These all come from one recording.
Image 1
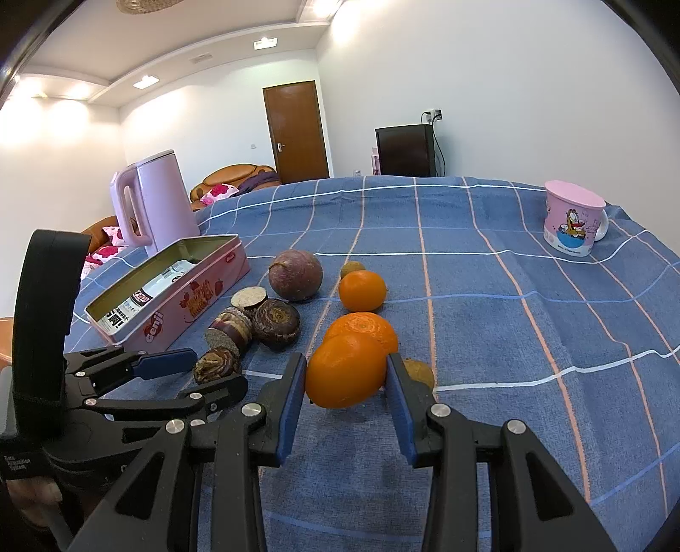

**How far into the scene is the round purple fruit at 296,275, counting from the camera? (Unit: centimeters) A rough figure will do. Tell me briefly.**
Around 22 cm.

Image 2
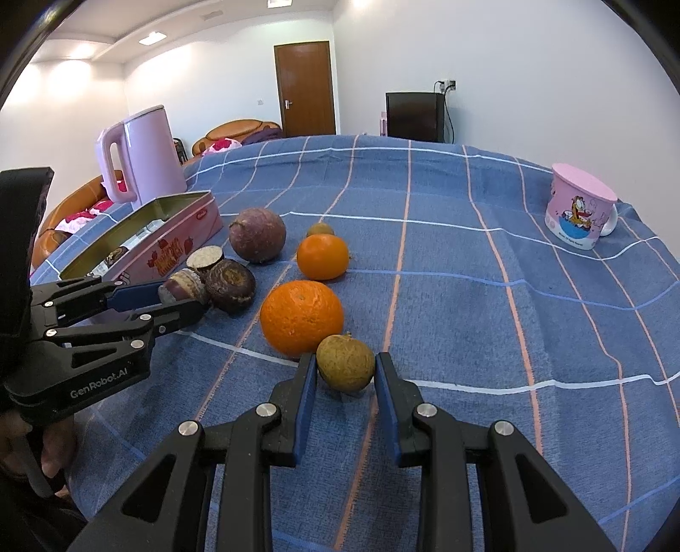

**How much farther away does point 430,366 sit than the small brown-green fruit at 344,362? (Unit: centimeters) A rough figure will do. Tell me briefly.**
Just about 3 cm.

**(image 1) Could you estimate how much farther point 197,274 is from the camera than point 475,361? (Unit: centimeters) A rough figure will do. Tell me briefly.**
Around 9 cm, I think.

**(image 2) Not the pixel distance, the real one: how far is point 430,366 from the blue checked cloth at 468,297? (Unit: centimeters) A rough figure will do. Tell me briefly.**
My estimate is 6 cm.

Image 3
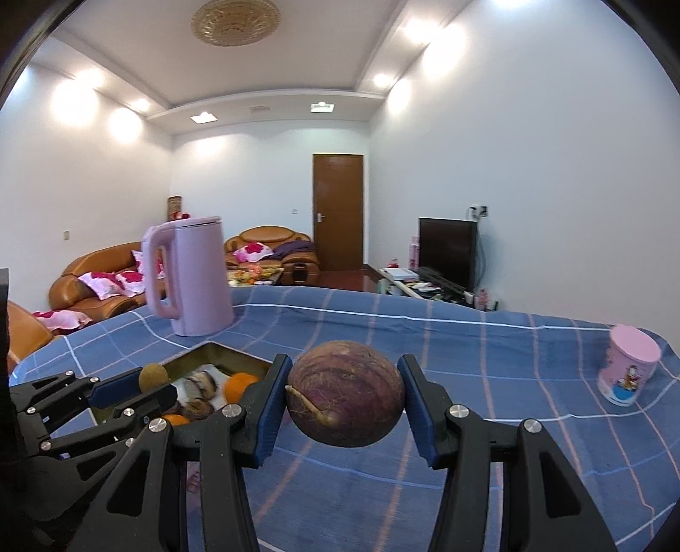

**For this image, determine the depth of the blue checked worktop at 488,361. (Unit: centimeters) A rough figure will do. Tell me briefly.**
Looks like 32 cm.

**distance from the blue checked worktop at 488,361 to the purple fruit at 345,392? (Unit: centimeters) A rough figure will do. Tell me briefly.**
The distance is about 32 cm.

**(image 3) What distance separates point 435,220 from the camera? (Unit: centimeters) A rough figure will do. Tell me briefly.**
Roughly 181 cm.

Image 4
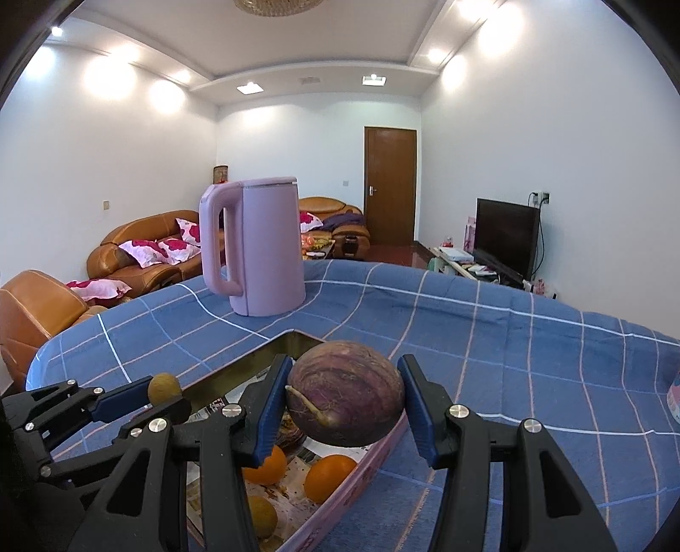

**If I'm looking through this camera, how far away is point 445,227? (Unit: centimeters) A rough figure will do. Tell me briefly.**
Its depth is about 301 cm.

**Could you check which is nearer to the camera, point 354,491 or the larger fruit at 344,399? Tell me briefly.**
The larger fruit at 344,399 is closest.

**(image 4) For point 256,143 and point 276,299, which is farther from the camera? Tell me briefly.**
It would be point 256,143.

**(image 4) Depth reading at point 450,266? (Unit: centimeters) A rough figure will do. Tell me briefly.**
I'd estimate 199 cm.

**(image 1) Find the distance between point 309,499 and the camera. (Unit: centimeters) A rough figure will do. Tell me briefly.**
That's 10 cm.

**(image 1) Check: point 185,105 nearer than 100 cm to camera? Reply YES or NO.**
NO

